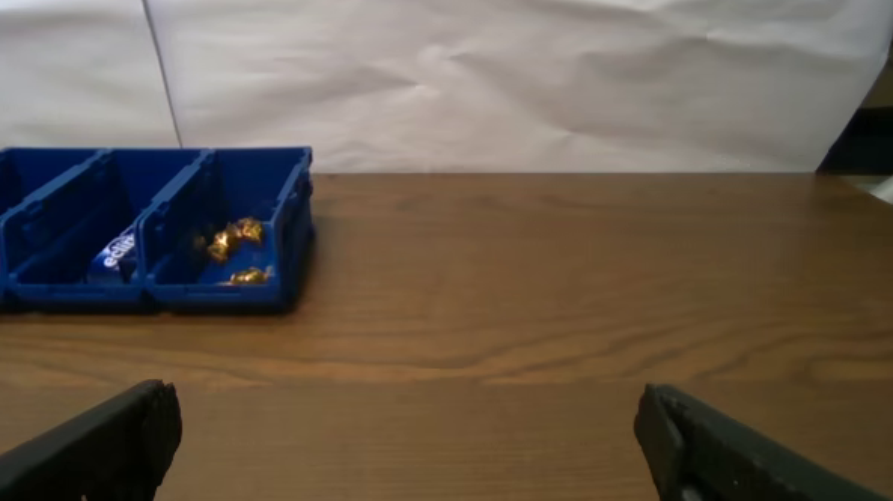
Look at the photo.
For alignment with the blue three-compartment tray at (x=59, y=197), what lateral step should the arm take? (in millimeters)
Left 286 millimetres.
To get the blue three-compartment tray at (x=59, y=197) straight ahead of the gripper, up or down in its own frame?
Down.
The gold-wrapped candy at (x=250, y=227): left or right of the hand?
Left.
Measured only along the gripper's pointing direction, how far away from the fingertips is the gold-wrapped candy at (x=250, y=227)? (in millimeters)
347 millimetres.
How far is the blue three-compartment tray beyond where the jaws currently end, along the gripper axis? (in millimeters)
278 millimetres.
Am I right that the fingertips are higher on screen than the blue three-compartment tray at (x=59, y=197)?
No.
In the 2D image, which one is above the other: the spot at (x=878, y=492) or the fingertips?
The fingertips.
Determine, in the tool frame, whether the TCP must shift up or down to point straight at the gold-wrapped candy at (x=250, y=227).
Down.
